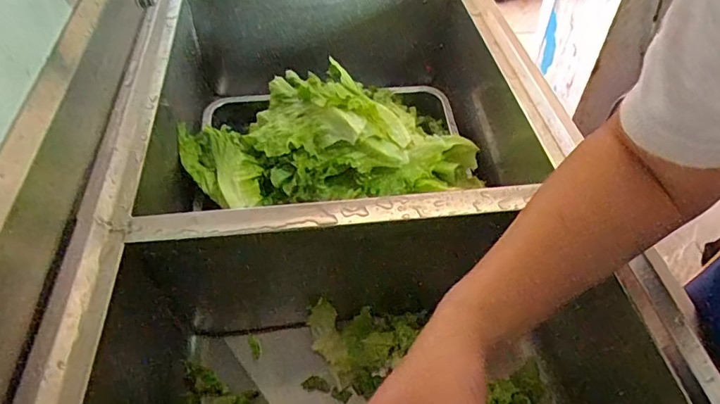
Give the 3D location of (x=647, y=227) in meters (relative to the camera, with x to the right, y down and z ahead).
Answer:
(0.212, 0.019, 0.363)

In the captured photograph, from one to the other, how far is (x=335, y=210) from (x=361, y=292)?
15.8cm

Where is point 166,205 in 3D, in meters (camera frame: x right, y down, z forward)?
(-0.246, 0.004, 0.627)

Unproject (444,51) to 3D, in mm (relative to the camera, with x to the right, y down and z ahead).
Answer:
(170, -305, 997)

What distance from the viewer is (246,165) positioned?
24.81 inches

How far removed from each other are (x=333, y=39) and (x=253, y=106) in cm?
20.3

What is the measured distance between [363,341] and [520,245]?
0.964 feet

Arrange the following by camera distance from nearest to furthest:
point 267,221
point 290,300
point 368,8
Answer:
1. point 267,221
2. point 290,300
3. point 368,8

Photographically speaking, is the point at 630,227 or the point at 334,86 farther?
the point at 334,86

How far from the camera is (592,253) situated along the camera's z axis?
35.2cm

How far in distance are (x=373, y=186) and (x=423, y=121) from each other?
22.2 centimetres

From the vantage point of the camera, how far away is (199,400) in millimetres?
528

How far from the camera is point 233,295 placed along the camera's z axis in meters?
0.550

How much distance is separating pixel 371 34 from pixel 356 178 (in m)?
0.386

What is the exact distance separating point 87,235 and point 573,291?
386 millimetres

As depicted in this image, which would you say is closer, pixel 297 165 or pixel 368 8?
pixel 297 165

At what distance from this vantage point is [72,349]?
1.173ft

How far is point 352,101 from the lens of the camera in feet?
1.989

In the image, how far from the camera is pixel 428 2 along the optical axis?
868 millimetres

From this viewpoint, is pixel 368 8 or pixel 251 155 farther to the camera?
pixel 368 8

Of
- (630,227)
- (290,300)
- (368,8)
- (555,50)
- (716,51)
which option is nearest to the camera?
(716,51)

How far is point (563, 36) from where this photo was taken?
1.636 metres

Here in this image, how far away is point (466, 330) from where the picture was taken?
29.7 cm
